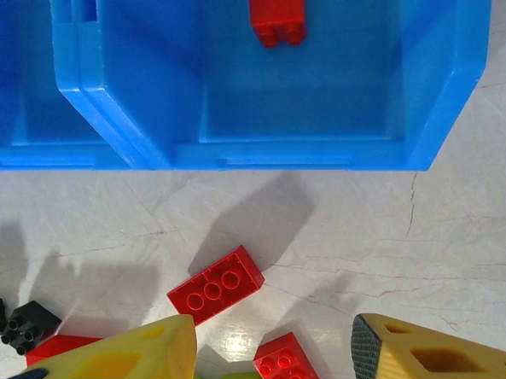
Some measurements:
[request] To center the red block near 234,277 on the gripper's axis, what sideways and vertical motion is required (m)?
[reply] 0.027 m to the left and 0.079 m down.
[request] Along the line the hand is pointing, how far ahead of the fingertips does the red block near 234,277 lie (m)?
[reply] 0.123 m.
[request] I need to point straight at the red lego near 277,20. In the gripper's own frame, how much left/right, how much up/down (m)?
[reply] 0.003 m to the right and 0.083 m up.
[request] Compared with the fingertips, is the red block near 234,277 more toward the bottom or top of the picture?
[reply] Top.
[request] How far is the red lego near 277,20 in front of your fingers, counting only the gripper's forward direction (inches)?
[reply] 6.0 in.
